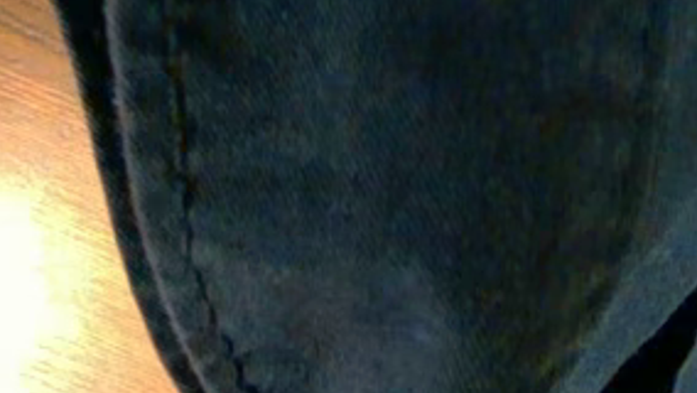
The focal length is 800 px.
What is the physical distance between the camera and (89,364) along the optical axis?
1.094 feet

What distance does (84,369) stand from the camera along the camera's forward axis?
33.5cm

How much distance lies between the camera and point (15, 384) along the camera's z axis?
34.5cm

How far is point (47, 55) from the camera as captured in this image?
299 millimetres

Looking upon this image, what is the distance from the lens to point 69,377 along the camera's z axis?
33.7 cm

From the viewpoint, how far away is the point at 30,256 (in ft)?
1.065

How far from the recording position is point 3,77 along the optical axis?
30.5 centimetres

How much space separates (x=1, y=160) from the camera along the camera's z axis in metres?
0.315
